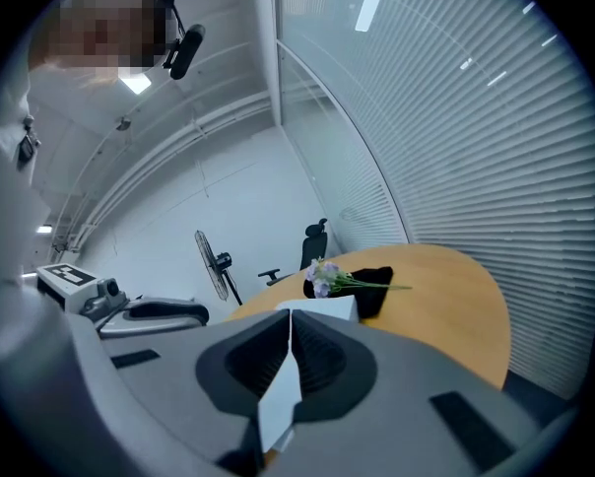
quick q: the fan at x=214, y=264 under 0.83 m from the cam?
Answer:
no
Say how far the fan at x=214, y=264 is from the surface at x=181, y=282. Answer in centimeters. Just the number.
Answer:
110.9
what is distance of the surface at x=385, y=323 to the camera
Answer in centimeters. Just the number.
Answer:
26.3
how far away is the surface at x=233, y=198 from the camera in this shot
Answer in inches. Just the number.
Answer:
74.0
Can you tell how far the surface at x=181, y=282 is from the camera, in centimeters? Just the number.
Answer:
183.7
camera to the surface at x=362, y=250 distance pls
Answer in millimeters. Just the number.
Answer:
820
